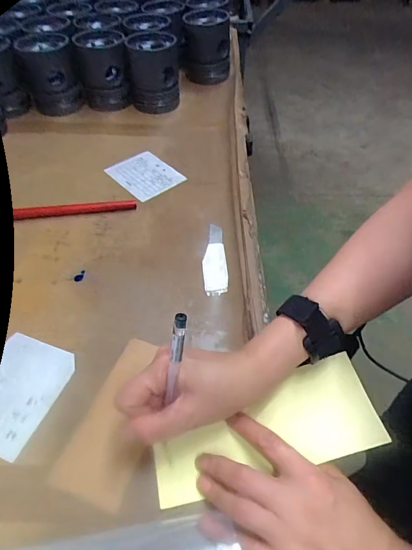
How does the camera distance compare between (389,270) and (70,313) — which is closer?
(389,270)

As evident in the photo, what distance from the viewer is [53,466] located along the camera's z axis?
12.41 inches

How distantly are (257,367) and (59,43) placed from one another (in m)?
0.701

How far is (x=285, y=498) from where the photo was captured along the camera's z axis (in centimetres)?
26.5

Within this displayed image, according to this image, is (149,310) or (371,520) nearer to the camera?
(371,520)

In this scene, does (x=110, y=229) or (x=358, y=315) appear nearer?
(x=358, y=315)

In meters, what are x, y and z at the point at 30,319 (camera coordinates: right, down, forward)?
(-0.194, 0.049, 0.411)

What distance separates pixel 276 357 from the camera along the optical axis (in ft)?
1.043

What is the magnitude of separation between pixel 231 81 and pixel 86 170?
437 mm

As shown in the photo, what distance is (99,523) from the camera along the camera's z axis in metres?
0.285

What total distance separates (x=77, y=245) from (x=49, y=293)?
79 millimetres

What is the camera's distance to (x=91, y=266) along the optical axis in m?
0.459

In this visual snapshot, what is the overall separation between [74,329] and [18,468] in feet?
0.452

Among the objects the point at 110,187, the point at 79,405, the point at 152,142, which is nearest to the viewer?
the point at 79,405

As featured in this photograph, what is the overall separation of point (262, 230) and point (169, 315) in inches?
65.29

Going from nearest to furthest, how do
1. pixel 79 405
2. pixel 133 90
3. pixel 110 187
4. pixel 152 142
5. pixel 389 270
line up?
pixel 389 270 → pixel 79 405 → pixel 110 187 → pixel 152 142 → pixel 133 90

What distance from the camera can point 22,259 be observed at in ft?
1.518

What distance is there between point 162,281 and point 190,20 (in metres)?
0.709

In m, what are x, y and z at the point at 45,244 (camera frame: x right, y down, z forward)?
(-0.211, -0.040, 0.488)

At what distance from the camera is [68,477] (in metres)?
0.310

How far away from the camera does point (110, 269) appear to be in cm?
45.5

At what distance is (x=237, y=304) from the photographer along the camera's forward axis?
412mm

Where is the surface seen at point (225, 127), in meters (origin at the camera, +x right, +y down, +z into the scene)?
(0.035, -0.262, 0.662)
